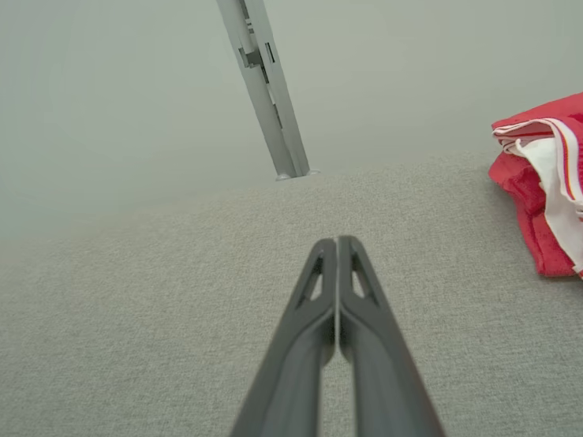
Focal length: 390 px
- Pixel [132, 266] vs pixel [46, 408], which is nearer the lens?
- pixel [46, 408]
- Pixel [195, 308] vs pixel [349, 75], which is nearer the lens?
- pixel [195, 308]
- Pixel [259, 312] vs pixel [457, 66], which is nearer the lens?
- pixel [259, 312]
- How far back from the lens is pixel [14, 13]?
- 29.5 inches
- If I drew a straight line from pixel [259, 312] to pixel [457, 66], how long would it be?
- 23.4 inches
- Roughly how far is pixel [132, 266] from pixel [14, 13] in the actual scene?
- 25.8 inches
